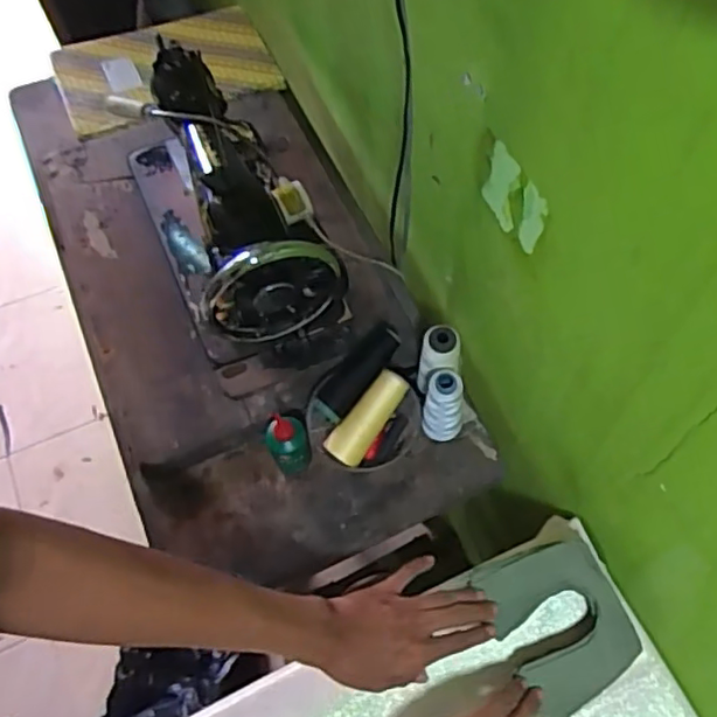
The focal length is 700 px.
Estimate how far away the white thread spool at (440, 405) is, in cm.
78.2
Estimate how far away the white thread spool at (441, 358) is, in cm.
79.4
